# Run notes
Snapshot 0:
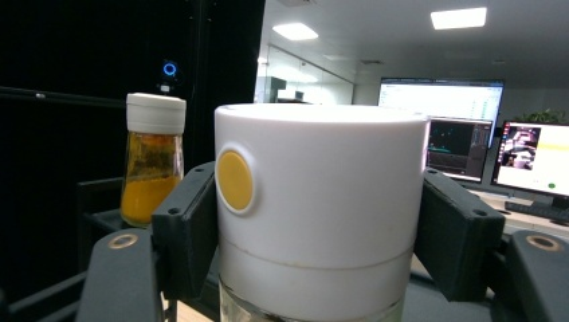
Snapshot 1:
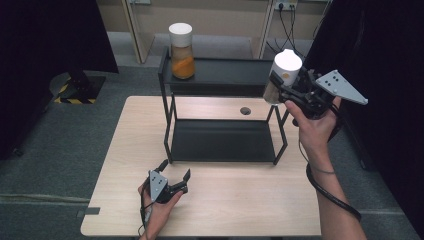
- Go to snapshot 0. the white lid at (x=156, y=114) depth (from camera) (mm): 248
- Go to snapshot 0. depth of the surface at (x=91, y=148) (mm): 1077
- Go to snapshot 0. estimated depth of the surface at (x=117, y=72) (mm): 1112
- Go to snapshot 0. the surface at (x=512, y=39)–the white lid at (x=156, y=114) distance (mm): 4837
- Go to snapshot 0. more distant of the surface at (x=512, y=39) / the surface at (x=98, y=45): surface at (x=512, y=39)
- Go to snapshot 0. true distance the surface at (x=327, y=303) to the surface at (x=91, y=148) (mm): 1242
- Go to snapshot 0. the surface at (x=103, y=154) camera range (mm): 1117
